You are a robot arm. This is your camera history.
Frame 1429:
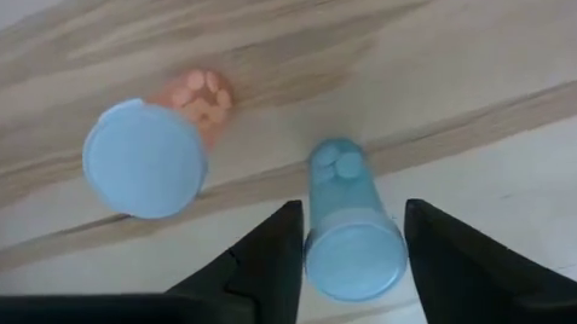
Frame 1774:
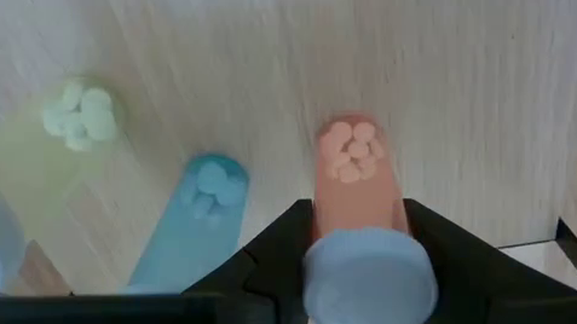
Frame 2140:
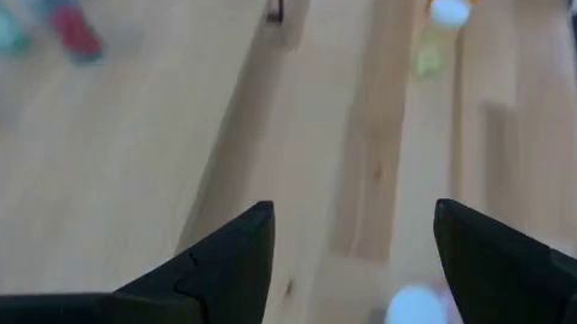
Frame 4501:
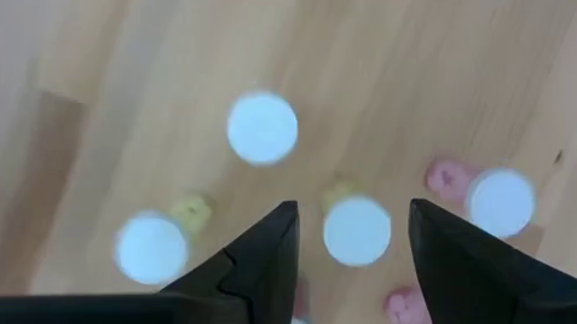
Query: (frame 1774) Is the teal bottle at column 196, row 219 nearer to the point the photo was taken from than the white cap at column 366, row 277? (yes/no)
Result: No
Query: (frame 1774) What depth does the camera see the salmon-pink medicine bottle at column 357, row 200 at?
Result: Around 3.6 in
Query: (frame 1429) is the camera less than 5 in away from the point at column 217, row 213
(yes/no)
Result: No
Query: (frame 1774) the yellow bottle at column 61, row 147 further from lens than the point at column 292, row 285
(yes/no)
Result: Yes
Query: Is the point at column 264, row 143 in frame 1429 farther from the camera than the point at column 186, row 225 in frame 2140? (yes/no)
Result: No
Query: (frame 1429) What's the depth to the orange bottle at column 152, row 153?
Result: Around 3.4 in
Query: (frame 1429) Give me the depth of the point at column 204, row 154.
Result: Around 3.6 in
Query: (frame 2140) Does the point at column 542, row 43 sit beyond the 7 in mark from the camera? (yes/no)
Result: Yes
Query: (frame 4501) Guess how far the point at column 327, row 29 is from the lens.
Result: Around 7.9 in
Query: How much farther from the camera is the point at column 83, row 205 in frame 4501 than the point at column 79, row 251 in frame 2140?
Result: 2.4 in
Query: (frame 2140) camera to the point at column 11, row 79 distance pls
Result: Around 9.5 in
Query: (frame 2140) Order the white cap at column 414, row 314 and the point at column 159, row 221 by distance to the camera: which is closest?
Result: The white cap at column 414, row 314
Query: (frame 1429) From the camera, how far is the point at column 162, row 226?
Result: Around 6.6 in
